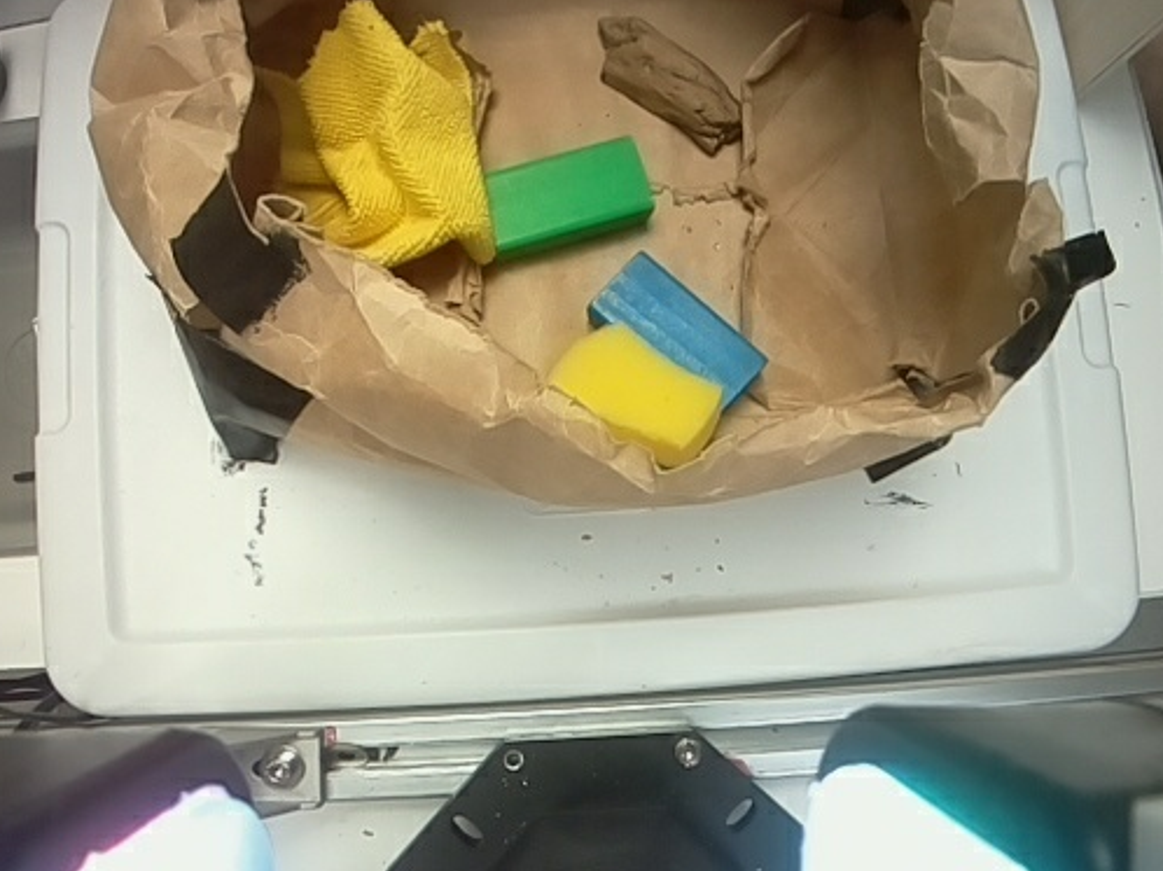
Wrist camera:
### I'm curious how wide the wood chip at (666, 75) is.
About 2.5 cm

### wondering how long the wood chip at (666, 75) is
About 6.7 cm

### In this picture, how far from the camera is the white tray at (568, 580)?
About 28.4 cm

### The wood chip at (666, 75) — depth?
About 28.0 cm

